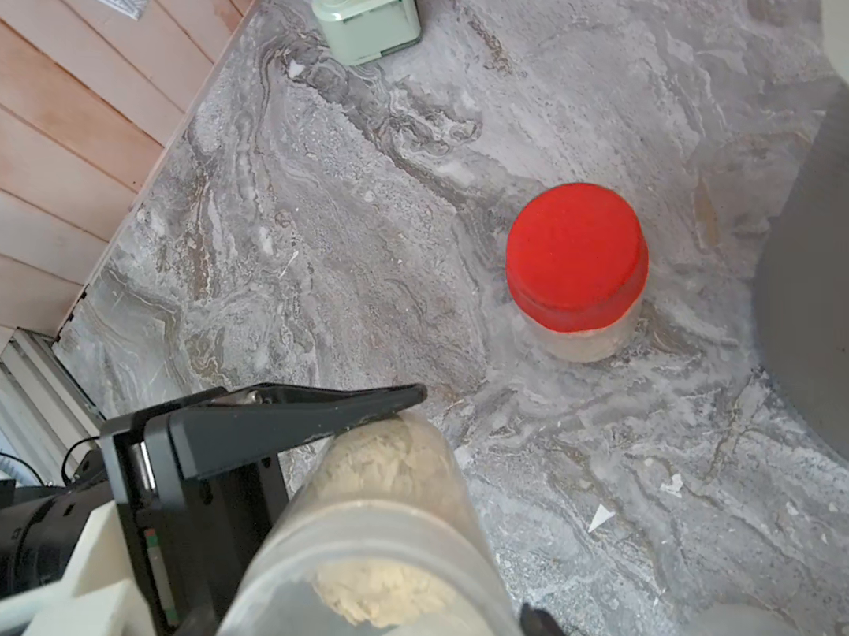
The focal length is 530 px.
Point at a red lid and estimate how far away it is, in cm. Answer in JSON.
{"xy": [575, 259], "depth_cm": 26.5}
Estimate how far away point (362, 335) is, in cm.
45.3
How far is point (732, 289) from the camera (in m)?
0.35
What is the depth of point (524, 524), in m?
0.37
